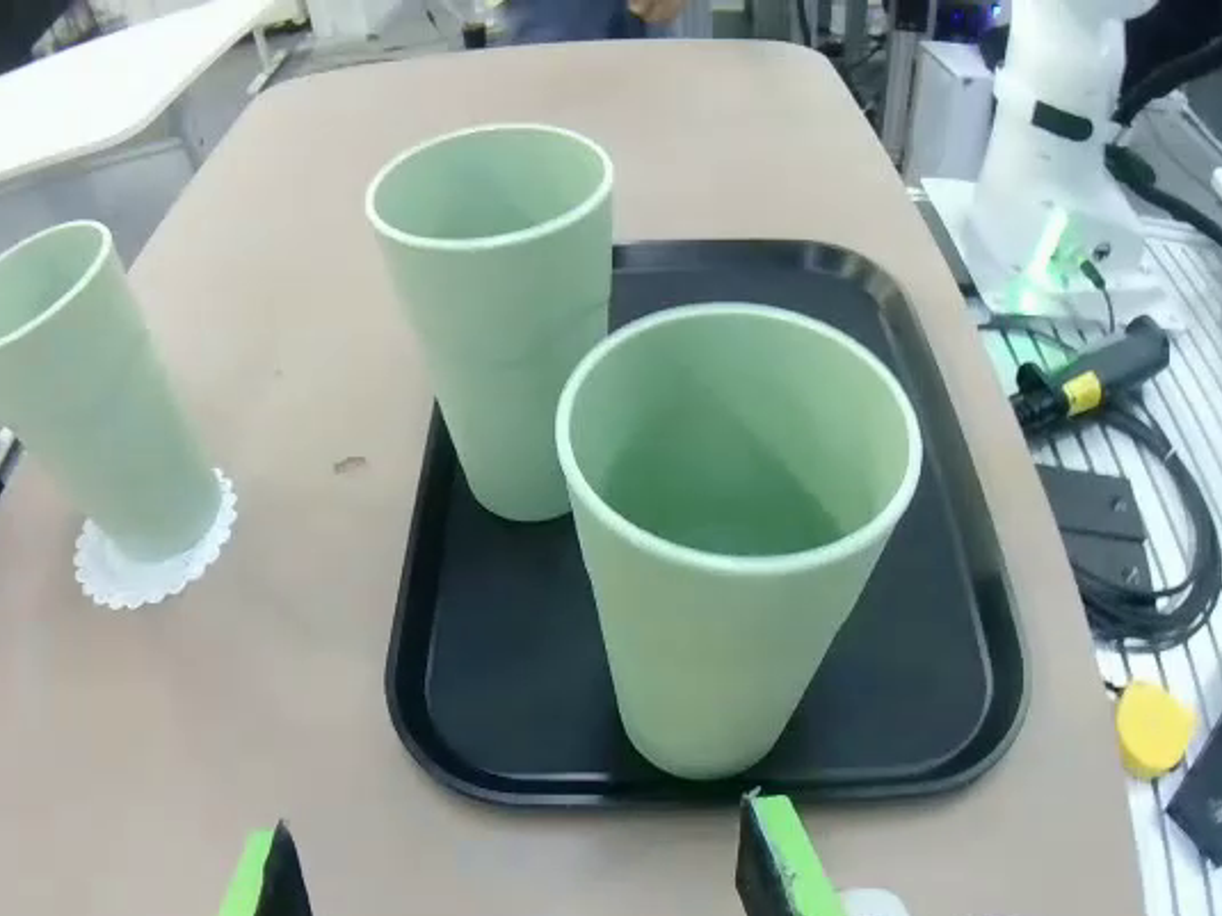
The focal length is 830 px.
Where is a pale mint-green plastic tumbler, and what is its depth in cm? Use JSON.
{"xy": [492, 215], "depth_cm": 31.8}
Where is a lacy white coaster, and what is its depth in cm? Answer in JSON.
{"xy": [115, 581], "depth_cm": 39.0}
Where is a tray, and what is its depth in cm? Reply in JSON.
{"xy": [501, 706], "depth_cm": 32.7}
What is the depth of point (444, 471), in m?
0.39
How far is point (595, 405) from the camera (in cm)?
21.0
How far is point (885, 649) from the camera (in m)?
0.32
